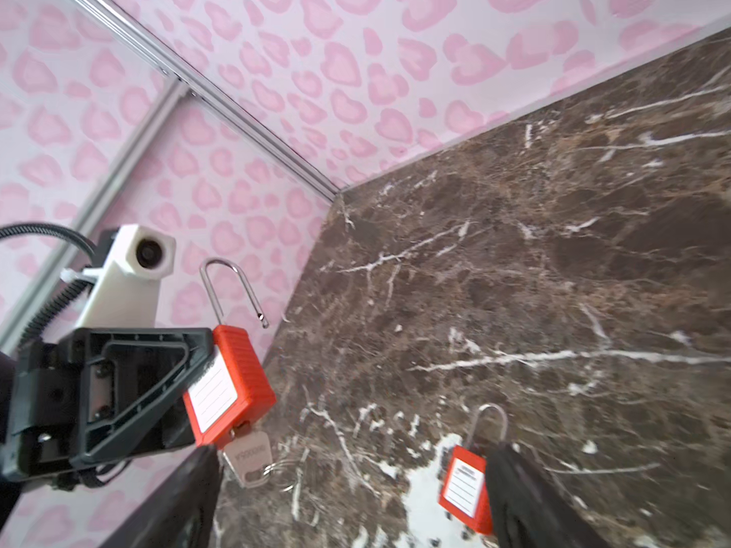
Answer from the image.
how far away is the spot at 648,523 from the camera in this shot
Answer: About 20.6 cm.
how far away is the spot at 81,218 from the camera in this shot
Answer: About 55.7 cm.
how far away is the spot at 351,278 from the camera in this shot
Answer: About 58.4 cm.
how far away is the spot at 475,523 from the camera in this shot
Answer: About 25.3 cm.
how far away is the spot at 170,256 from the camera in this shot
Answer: About 24.5 cm.
